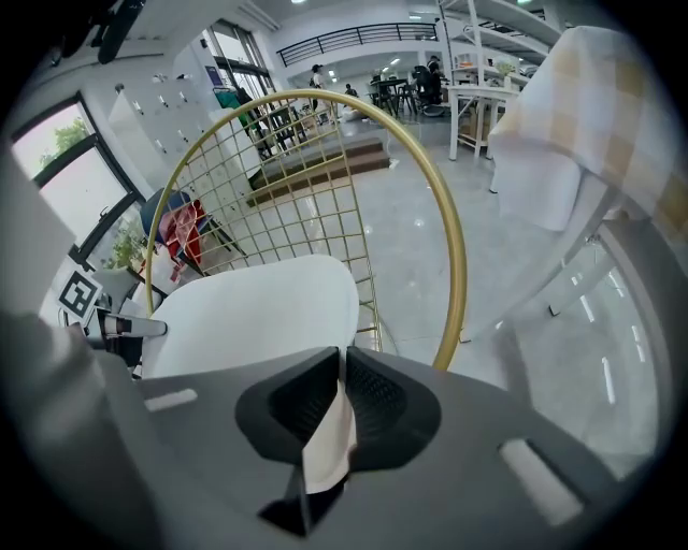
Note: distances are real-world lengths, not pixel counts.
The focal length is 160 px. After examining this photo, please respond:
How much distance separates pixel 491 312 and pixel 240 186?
256.0 centimetres

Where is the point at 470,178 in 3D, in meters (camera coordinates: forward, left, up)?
(1.081, -1.072, 0.778)

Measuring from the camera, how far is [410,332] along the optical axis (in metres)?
0.592

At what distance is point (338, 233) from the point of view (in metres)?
1.050

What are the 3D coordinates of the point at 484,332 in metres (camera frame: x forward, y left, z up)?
(0.500, -0.546, -0.246)

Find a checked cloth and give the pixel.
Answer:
(581, 118)

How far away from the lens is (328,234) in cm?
106.7

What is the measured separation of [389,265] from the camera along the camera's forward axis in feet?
2.617

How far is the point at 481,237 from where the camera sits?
74.0cm

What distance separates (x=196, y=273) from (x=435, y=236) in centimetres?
199.6

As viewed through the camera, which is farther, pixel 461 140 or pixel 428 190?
pixel 461 140

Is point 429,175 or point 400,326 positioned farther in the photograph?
point 400,326

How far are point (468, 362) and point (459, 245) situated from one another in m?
0.623

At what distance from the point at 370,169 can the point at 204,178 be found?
1.694 meters

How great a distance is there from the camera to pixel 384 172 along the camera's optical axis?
143.8 cm

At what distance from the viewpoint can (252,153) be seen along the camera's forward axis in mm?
1831

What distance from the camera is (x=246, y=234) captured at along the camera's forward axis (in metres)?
1.422

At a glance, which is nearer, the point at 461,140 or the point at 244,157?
the point at 461,140
